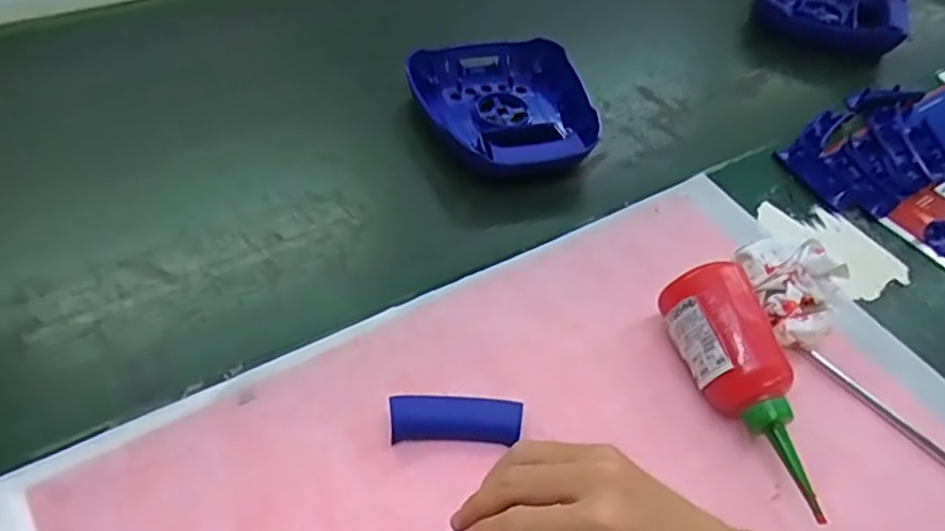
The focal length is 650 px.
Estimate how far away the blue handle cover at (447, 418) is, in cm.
41.5
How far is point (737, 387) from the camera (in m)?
0.417
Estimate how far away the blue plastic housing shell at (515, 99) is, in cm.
63.1
